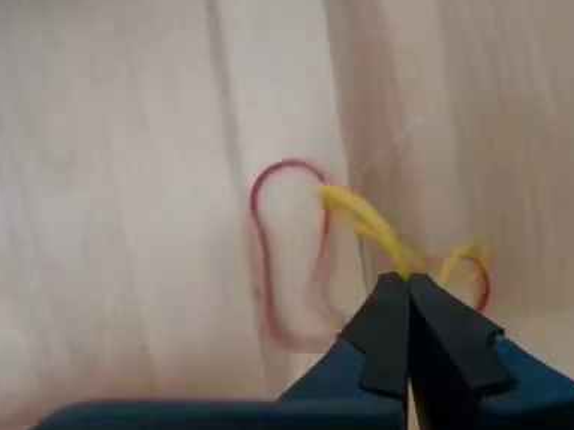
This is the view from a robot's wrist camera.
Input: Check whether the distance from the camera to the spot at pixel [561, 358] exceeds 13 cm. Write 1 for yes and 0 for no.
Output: 1
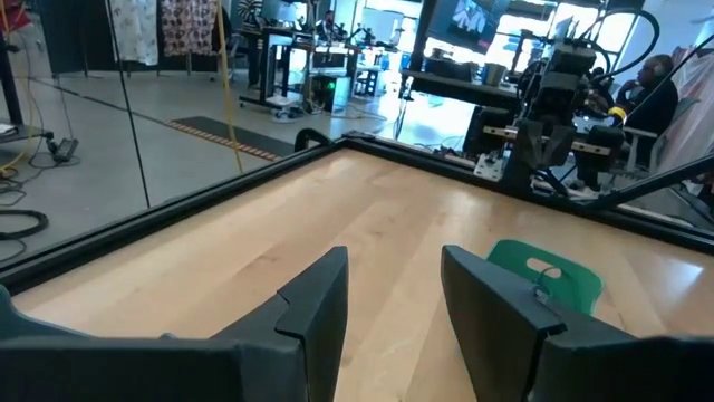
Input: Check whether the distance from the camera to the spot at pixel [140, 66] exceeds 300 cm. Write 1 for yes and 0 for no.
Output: 1
